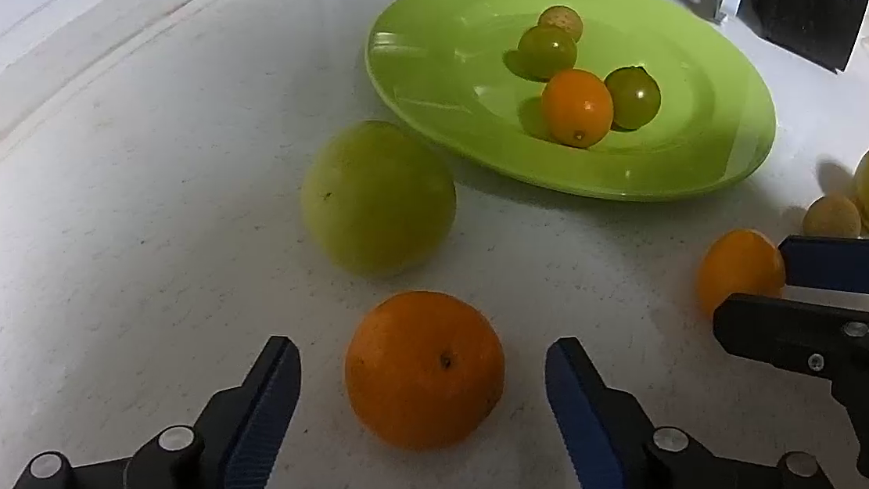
The estimated depth of the green plate from the camera is 176 mm.
The span of the green apple from edge to edge is 47 mm.
The distance between the camera and the green apple comes out to 137 mm.
